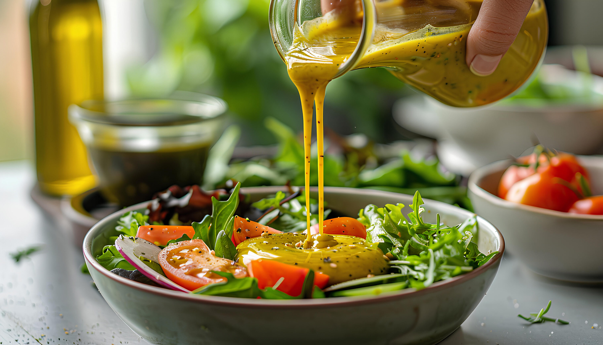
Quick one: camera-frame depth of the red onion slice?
37.8 cm
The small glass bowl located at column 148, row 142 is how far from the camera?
51.8 cm
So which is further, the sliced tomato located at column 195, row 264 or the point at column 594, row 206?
the point at column 594, row 206
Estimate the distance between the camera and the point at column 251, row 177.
54.8 cm
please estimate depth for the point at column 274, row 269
34.9 cm
